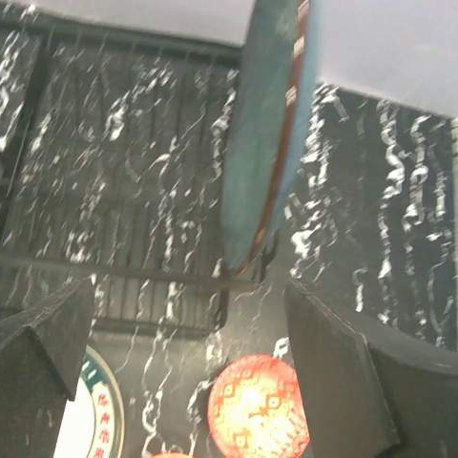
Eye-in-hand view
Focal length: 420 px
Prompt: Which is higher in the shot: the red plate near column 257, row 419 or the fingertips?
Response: the fingertips

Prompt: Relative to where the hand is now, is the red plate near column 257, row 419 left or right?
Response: right

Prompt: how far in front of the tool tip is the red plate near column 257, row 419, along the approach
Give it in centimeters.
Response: 6.1 cm

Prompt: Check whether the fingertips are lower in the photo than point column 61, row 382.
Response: no

